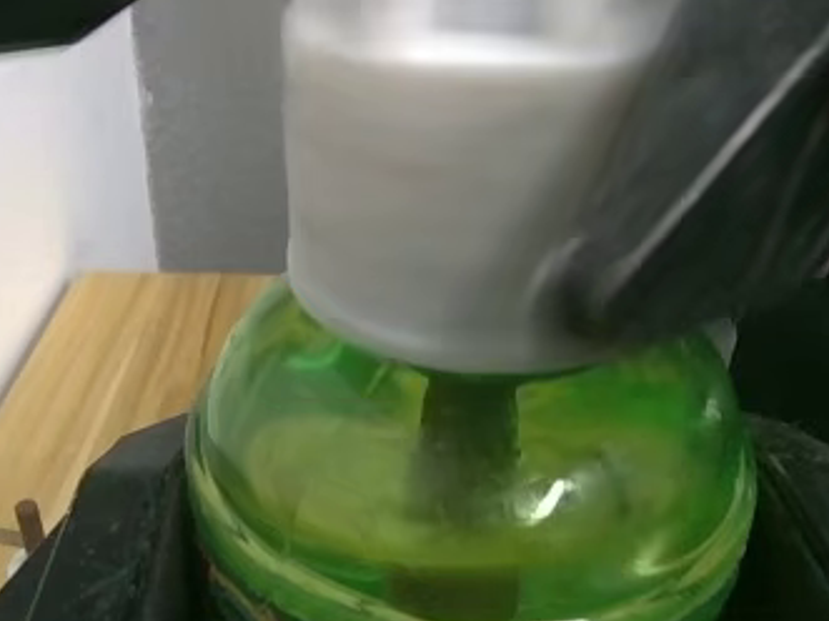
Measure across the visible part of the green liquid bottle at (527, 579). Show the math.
True size ≈ 3.6 cm
Opposite edges: (200, 537), (721, 605)
Apparent size = √((721 − 200)² + (605 − 537)²) = 525 px
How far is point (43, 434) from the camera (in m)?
0.451
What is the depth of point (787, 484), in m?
0.072
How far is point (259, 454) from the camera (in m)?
0.067
